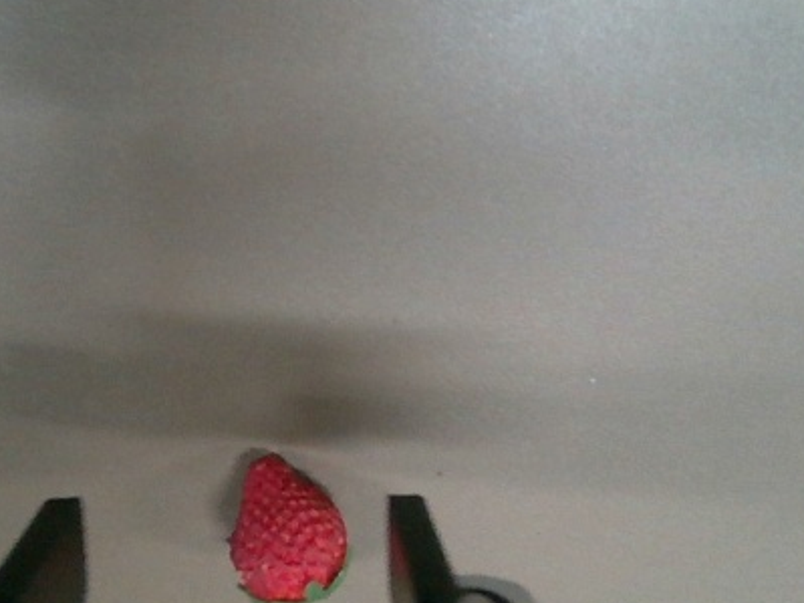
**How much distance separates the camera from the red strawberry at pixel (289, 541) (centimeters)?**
19.5 centimeters

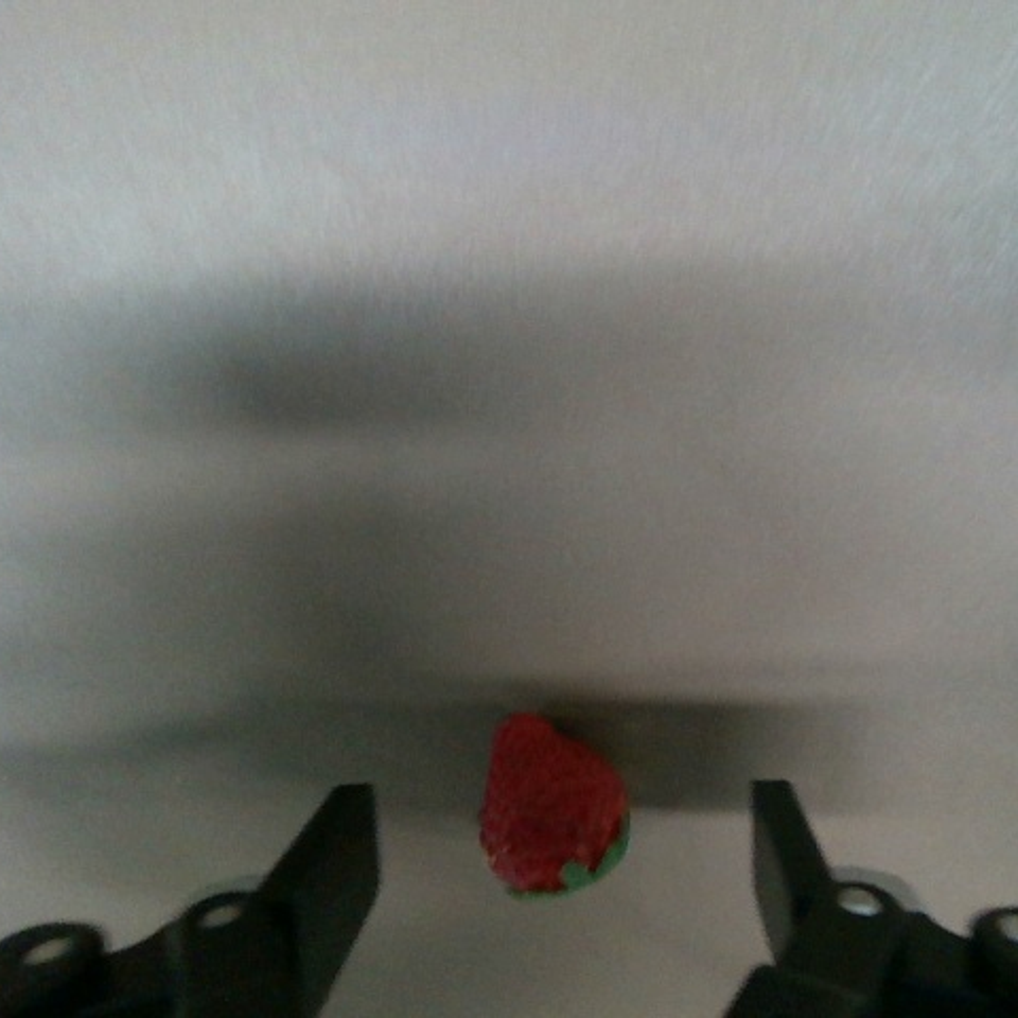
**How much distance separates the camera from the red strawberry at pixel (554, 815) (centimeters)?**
16.2 centimeters

